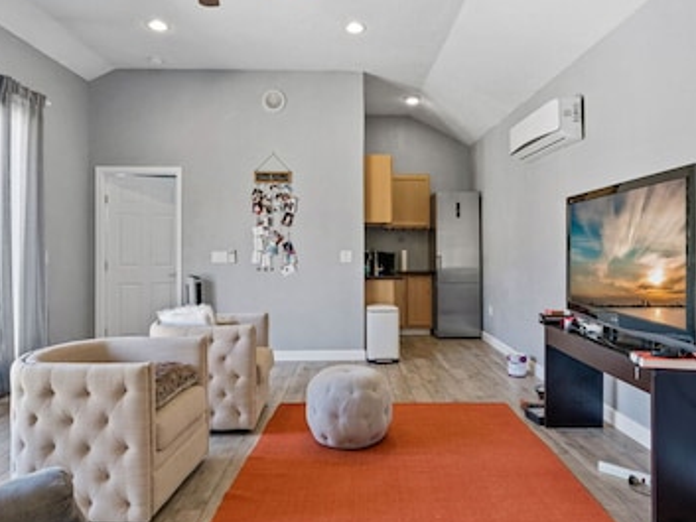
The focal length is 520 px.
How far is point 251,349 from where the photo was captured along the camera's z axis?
3275 millimetres

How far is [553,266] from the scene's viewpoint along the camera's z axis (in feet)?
13.8

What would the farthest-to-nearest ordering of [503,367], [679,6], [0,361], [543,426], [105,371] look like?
[503,367] → [0,361] → [543,426] → [679,6] → [105,371]

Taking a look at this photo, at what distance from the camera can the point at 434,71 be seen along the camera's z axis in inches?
208

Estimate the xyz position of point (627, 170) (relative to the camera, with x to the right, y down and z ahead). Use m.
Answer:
(1.69, -0.55, 3.09)

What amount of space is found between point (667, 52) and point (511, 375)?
285 centimetres

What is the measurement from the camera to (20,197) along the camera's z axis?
4280 millimetres

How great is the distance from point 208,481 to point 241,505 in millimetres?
340

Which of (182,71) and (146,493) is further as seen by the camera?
(182,71)

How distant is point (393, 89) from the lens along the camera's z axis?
19.7 ft

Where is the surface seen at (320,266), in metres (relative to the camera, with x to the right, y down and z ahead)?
(-0.29, 0.05, 5.46)

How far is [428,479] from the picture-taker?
2.59m

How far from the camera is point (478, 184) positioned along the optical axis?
6908mm

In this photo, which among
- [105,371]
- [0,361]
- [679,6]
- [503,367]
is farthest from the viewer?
[503,367]

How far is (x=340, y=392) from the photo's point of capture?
9.64 ft

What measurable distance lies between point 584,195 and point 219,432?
2.68m

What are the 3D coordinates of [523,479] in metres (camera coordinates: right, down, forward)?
(0.87, 1.08, 2.58)

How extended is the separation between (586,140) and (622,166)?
0.54 meters

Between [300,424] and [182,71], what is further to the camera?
[182,71]

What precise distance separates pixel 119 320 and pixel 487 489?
4.41m

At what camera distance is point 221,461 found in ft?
9.35

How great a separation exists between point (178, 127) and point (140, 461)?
4.08 m

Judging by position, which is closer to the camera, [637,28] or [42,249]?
[637,28]
